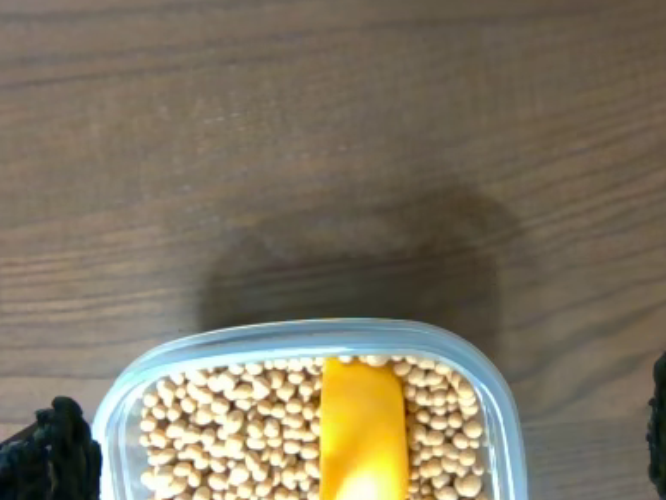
Question: Which one is more in the foreground, the point at [117, 52] or the beans located at [218, 442]?
Answer: It looks like the beans located at [218, 442] is nearer.

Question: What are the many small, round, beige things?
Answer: Dried beans, likely soybeans

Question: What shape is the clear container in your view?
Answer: It looks rectangular with rounded corners.

Question: Next, the distance between the beans located at [218, 442] and the point at [38, 253].
Answer: Straight line: 145 mm.

Question: Tell me the distance from the camera to the point at [64, 432].
Answer: It's 91 mm away.

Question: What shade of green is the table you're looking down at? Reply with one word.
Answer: Brown

